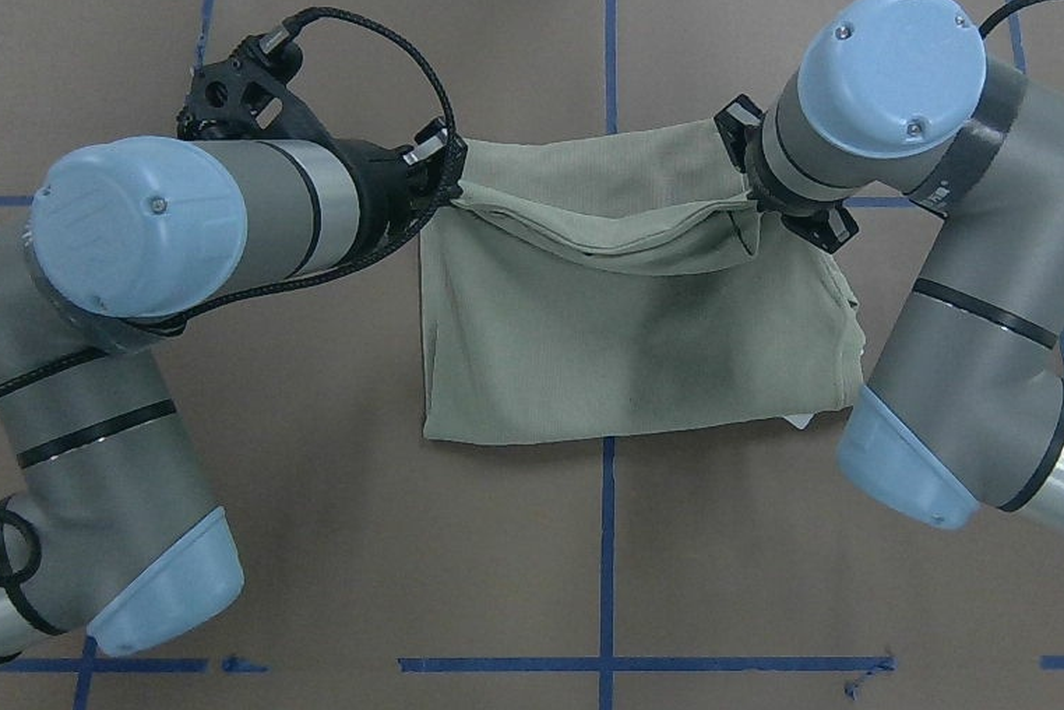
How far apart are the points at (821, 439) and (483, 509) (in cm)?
28.7
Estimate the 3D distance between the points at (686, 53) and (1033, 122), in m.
0.550
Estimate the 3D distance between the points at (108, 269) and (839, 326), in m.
0.574
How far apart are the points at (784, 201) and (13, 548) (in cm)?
45.0
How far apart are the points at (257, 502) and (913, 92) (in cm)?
61.5
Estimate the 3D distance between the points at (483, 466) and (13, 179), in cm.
51.8
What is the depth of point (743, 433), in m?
0.822
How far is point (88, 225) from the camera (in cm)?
40.5
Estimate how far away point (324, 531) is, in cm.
79.2
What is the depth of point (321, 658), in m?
0.758
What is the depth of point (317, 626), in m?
0.764
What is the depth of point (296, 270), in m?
0.502
